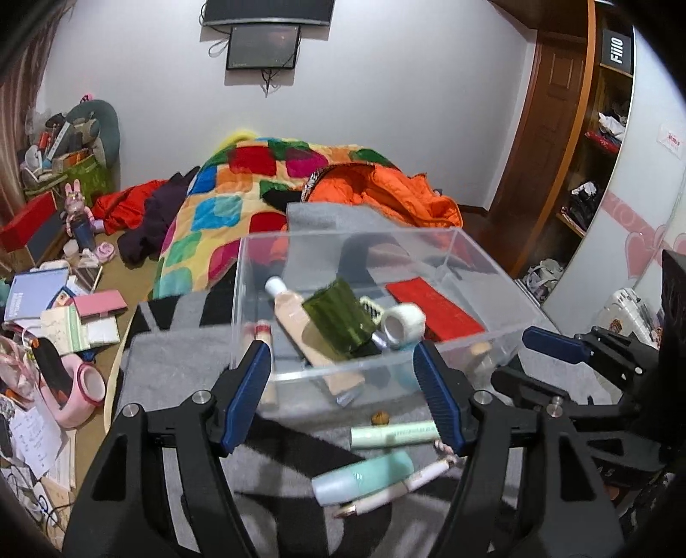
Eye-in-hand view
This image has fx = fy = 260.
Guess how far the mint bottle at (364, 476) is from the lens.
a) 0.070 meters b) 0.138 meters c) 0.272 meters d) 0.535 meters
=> b
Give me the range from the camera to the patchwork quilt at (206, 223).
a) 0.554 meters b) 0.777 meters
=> a
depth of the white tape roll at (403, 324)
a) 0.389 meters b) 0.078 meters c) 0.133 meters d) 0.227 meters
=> d
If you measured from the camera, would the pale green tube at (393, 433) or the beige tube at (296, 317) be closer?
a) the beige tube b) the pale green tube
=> b
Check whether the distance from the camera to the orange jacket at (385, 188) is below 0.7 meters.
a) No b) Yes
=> b
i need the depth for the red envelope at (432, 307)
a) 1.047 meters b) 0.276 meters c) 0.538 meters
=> b
